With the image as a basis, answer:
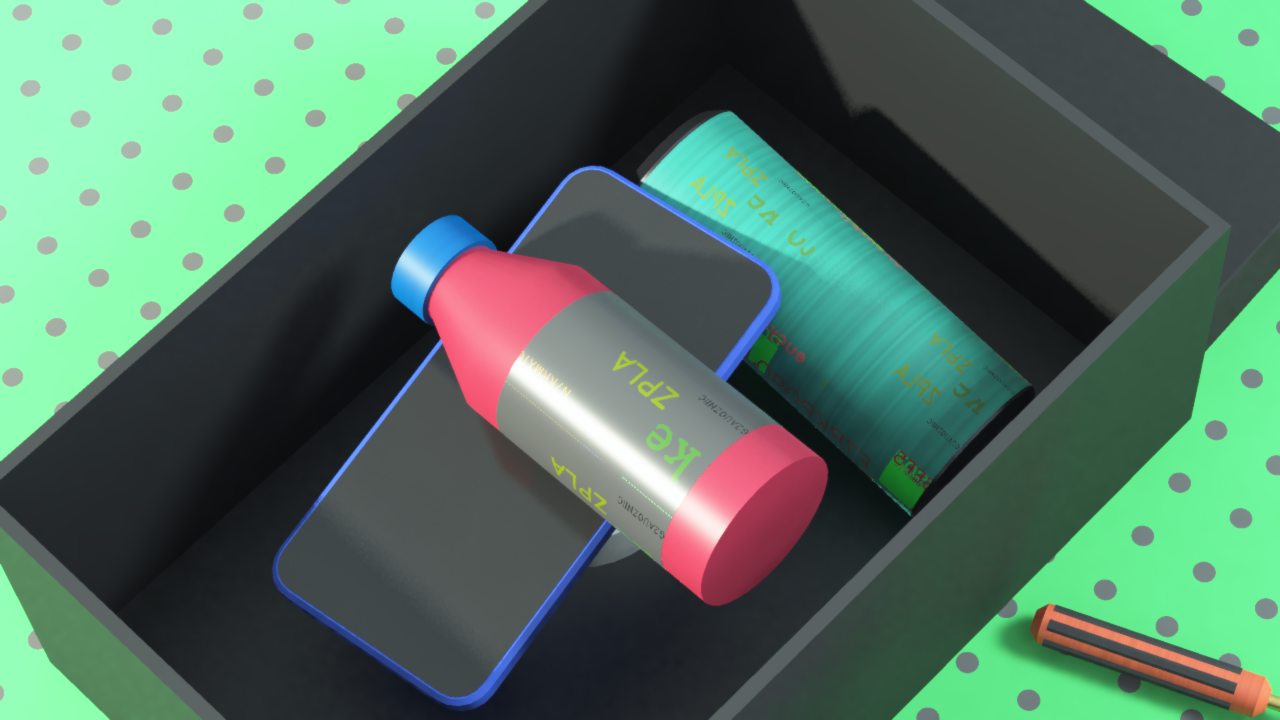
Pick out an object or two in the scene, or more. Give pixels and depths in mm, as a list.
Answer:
- bottle (615, 409): 950 mm
- screwdriver (1152, 660): 1031 mm

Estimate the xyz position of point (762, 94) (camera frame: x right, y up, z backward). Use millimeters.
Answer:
(40, 87, -1141)

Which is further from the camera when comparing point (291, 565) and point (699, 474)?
point (291, 565)

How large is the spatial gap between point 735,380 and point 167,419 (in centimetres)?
18.7

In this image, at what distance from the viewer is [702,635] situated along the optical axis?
3.453ft

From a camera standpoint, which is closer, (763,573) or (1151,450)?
(763,573)

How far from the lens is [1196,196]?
1.075 m

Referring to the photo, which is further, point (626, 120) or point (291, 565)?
point (626, 120)

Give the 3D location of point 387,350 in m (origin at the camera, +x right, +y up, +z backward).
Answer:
(-0.079, 0.003, -1.091)

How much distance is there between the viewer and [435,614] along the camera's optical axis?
991 millimetres

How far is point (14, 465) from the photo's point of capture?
959 mm

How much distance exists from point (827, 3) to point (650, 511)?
0.647 ft

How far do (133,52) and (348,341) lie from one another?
0.160 metres

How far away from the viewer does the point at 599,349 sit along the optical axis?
0.958 meters

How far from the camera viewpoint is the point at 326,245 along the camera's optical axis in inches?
39.96

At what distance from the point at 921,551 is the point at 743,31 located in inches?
9.35

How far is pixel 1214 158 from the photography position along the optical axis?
1.081 metres

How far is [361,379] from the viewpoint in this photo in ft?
3.578
